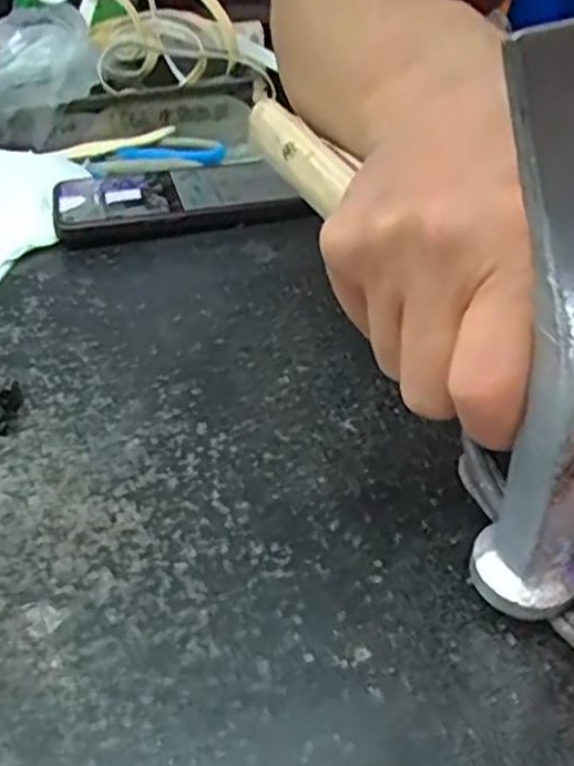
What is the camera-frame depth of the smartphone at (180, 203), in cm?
45.3
